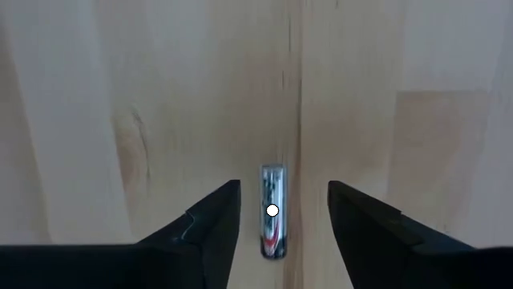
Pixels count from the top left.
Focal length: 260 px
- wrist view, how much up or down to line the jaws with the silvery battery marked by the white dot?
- Down 1.8cm.
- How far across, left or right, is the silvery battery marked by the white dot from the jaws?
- Left 0.4cm.
